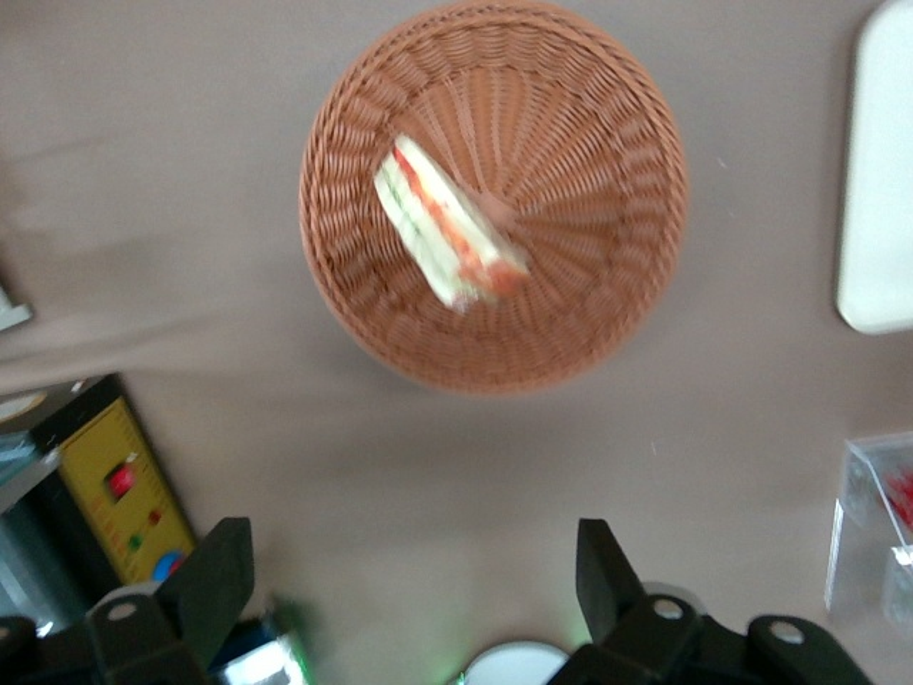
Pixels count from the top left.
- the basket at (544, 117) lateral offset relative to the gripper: Right 80 mm.
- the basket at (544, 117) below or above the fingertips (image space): Above.
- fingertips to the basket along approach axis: 305 mm.
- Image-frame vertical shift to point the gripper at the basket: Up.
